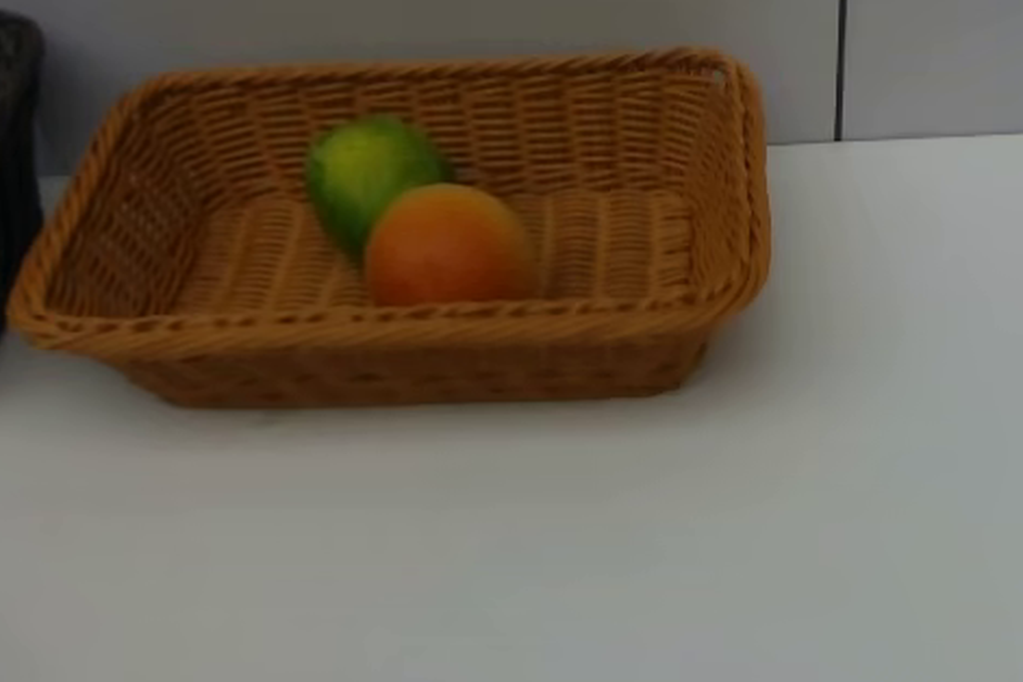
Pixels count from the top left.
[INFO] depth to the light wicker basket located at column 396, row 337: 19.2 in.
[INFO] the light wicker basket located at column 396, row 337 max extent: 11.6 in.
